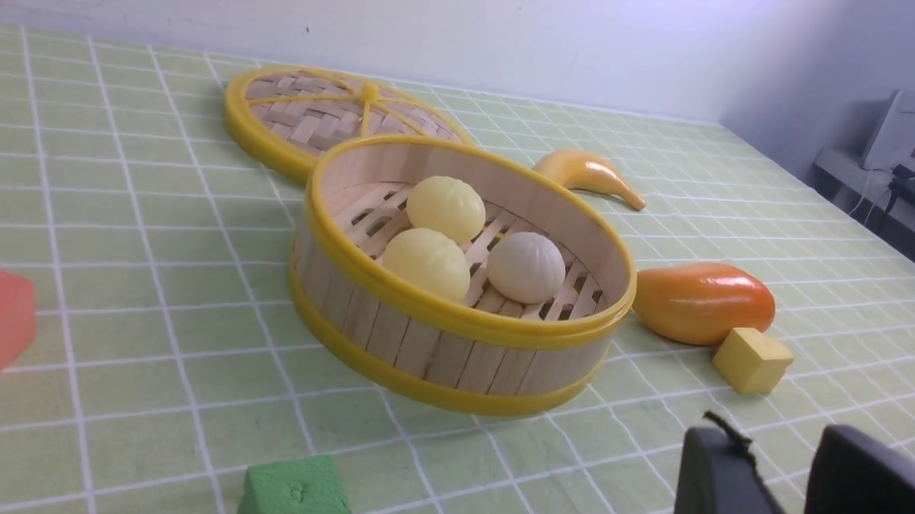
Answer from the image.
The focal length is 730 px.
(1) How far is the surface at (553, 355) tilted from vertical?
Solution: Roughly 2 degrees.
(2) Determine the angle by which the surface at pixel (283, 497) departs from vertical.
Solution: Roughly 88 degrees.
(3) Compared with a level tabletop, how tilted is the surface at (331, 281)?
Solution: Roughly 89 degrees.
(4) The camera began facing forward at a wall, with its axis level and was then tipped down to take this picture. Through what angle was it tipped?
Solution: Roughly 31 degrees.
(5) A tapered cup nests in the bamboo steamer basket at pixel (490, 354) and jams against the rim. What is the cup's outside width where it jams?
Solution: Roughly 20 cm.
